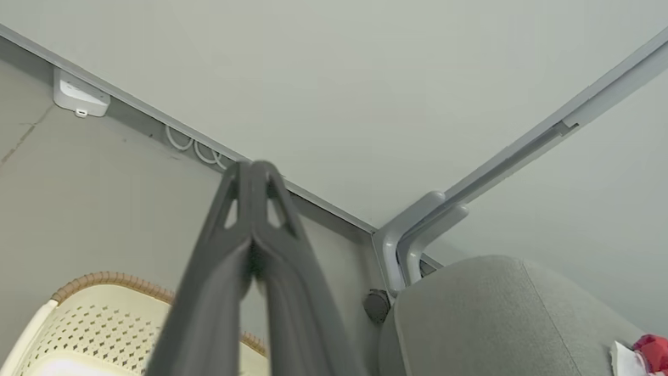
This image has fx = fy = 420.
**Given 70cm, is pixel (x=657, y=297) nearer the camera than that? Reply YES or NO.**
NO.

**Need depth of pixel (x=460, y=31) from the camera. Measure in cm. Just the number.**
66.2

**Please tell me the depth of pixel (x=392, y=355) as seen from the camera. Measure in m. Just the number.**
0.731

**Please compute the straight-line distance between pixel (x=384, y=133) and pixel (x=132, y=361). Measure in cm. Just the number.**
54.6

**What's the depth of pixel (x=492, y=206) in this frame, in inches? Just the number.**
37.8

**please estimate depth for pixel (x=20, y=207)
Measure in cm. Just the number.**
50.2

